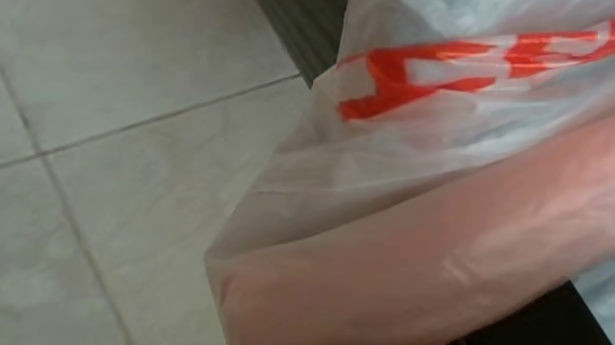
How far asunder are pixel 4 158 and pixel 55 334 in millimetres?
140

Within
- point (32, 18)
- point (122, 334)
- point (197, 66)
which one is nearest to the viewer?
point (32, 18)

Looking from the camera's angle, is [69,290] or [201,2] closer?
[201,2]

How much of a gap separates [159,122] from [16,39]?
9.4 centimetres

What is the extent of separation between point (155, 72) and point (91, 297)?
0.172 m

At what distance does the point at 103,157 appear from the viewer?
13.80 inches

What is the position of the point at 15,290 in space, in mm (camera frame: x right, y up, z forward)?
(-195, -78, 370)

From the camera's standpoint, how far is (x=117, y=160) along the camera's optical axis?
35.5 centimetres

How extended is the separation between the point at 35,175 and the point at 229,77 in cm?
13.6

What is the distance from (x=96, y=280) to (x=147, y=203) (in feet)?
0.225

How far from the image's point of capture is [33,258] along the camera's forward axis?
1.197 feet

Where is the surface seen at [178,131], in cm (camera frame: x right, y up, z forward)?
(-8.7, 2.8, 36.1)

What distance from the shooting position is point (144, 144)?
0.357m

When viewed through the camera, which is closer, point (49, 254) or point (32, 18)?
point (32, 18)

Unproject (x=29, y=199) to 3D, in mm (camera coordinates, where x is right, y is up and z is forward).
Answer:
(-176, -16, 346)

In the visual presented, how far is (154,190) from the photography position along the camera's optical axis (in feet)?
1.225

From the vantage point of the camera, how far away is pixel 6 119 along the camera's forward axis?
0.321m

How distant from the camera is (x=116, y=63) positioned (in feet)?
1.078

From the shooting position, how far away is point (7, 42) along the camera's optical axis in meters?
0.303

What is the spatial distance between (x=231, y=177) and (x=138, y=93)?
9.1 centimetres

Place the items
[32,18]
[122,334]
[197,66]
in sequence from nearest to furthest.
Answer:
[32,18] → [197,66] → [122,334]

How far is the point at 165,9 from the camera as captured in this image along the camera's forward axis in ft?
1.069
